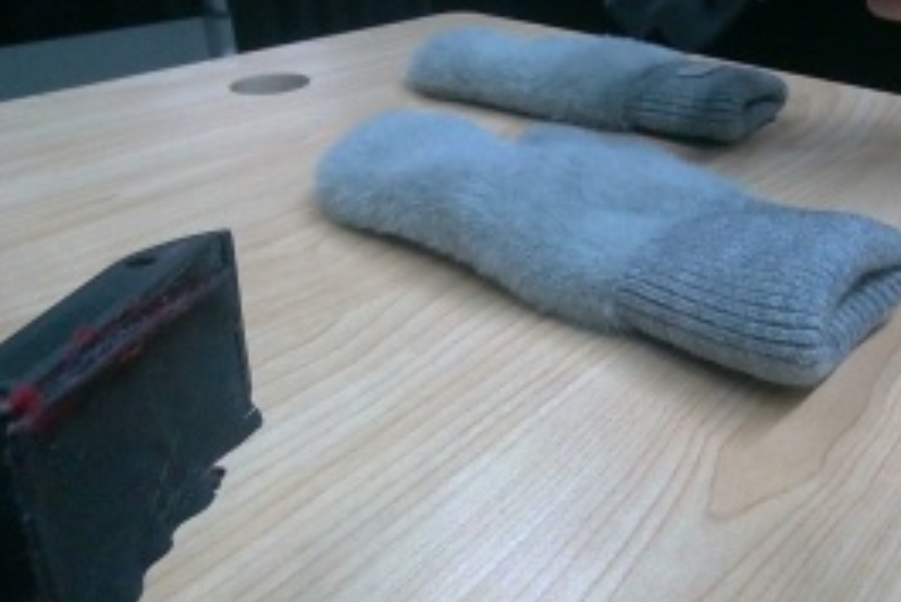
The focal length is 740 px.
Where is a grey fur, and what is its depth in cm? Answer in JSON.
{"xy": [620, 239], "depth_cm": 23.4}
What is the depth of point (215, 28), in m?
1.101
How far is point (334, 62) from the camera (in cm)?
53.2
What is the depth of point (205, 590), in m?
0.151
